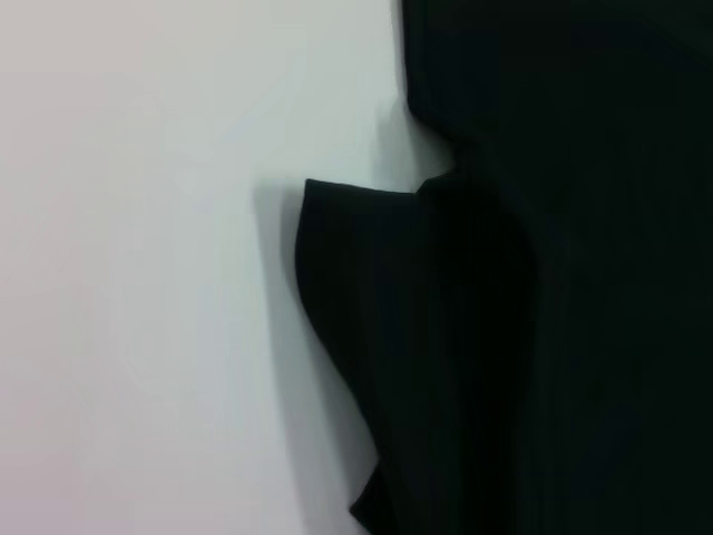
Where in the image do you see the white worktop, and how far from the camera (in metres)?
(134, 279), 0.216 metres

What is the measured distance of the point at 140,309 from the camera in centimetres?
21.2

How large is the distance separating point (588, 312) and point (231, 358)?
16.6 cm

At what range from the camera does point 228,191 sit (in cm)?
24.7

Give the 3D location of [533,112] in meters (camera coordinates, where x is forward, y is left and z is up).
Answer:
(0.349, -0.094, 0.082)

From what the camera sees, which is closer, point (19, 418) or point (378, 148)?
point (19, 418)

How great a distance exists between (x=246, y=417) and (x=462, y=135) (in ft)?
0.564

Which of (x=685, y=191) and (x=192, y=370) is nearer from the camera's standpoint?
(x=192, y=370)

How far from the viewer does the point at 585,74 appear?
385mm

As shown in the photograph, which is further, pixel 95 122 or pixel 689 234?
pixel 689 234

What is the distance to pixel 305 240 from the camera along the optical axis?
0.840 feet

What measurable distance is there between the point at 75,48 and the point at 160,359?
118 millimetres

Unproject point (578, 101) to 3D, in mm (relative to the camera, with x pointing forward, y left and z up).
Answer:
(370, -124, 92)

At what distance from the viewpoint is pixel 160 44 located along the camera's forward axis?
0.262 m

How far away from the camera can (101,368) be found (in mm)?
199

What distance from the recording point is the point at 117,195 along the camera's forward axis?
226 mm

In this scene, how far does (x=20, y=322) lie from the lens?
0.640 feet

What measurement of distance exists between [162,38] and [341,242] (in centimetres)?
10.5
